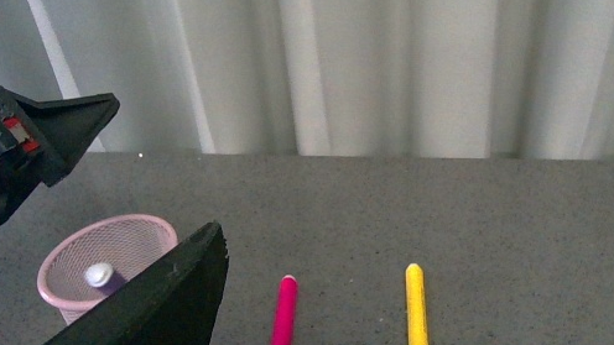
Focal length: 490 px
sideways move needed to align with the pink pen at (x=287, y=289) (cm)?
Answer:
9.3 cm left
From fingertips to the yellow pen at (x=414, y=275), what's the distance (cm)?
Answer:
approx. 36.9 cm
In the wrist-mounted camera's frame, is an up or a down shift needed to point at the pink pen at (x=287, y=289)?
Answer:
down
How far does the arm still need to advance before the fingertips are even with the pink pen at (x=287, y=289) (cm)?
Answer:
approx. 23.7 cm
